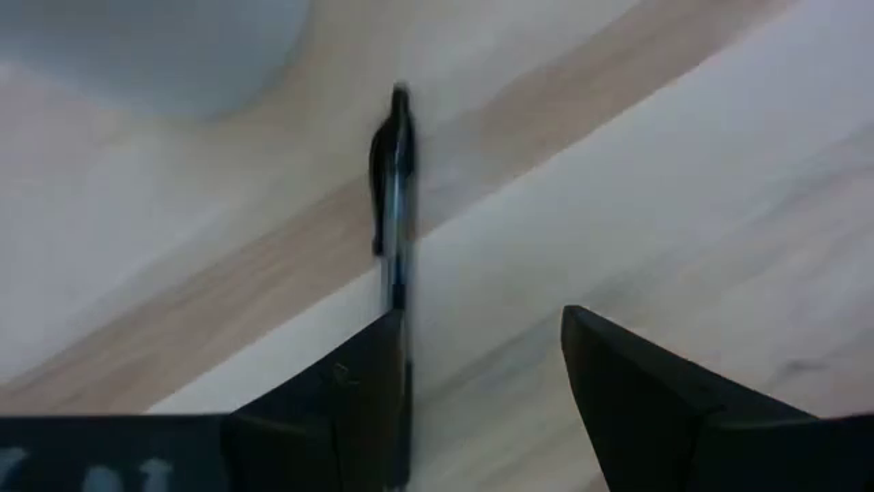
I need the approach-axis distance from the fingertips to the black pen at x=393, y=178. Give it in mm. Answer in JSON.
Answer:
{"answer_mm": 54}
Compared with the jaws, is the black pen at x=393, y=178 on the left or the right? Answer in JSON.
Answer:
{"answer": "left"}
